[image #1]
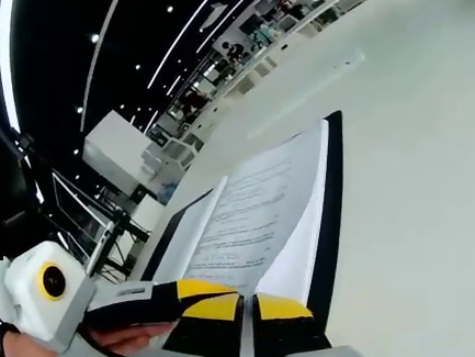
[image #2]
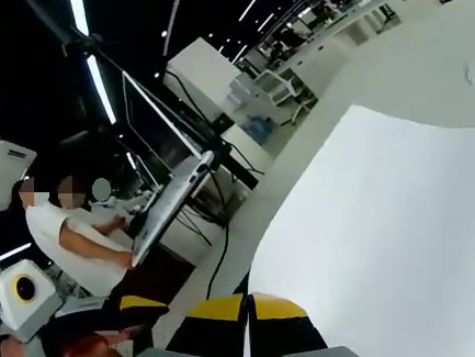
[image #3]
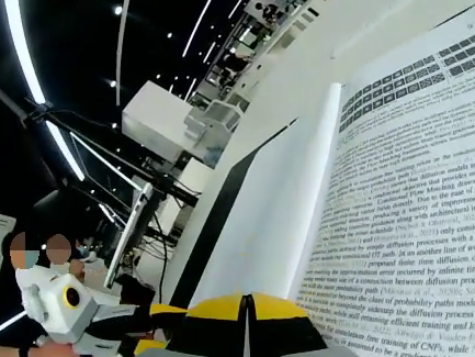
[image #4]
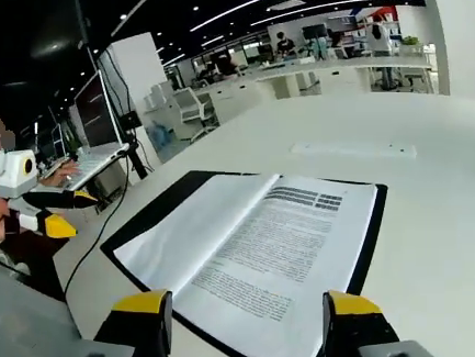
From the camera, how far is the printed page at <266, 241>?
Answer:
~0.29 m
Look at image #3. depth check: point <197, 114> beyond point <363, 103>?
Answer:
yes
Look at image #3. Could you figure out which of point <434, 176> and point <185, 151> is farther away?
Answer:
point <185, 151>
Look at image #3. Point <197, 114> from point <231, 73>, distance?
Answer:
~1.69 m
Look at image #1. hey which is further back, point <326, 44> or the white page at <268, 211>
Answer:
point <326, 44>
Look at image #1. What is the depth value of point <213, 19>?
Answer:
~5.01 m
